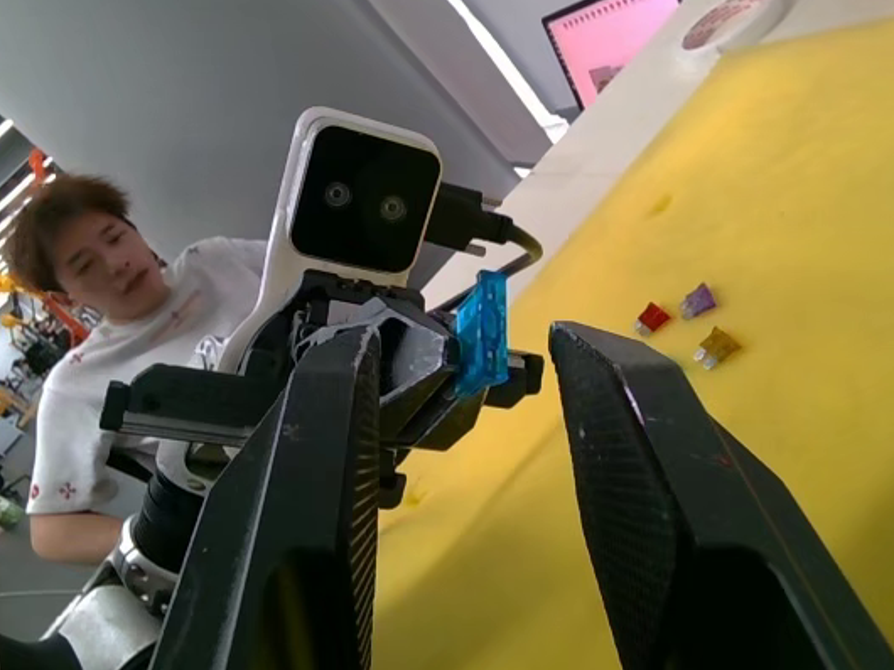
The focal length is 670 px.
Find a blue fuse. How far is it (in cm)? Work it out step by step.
Position in the image: (483, 313)
Endpoints: (482, 272), (482, 390)
Apparent size = 390 − 272 = 118 px
True size ≈ 1.9 cm
Depth = focal length × true size ÷ apparent size = 670 × 1.9 ÷ 118 = 10.8 cm
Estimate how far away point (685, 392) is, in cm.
7.3
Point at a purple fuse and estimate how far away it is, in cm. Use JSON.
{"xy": [700, 301], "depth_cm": 36.2}
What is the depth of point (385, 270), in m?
0.215
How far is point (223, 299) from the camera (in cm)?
104.9
